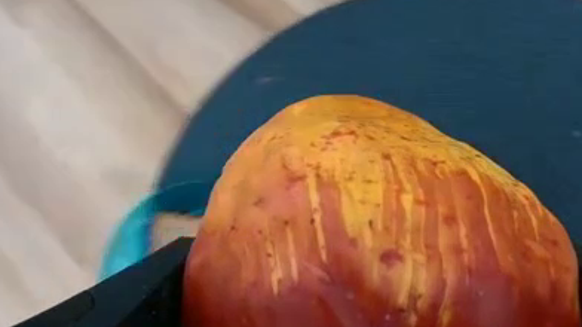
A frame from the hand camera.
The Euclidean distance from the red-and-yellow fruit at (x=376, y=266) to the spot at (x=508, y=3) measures 23.4 cm.
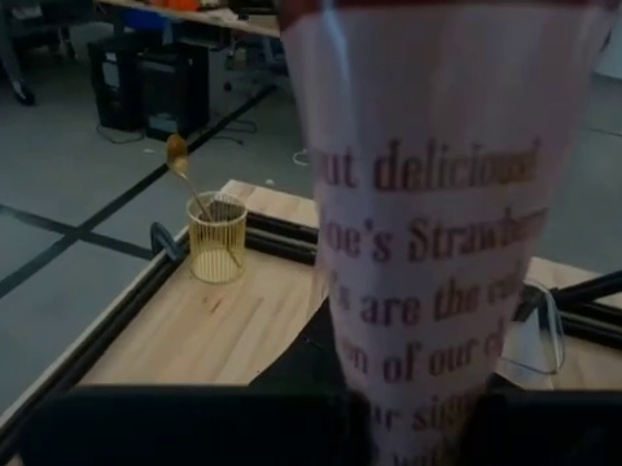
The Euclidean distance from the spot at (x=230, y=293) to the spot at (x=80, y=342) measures 18.8 cm.
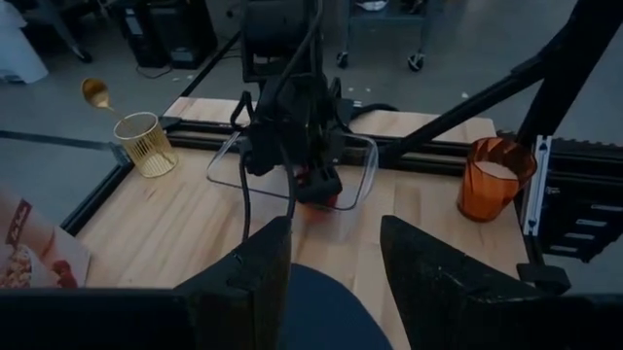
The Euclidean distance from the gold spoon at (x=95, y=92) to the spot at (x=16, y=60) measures 313.0 cm.
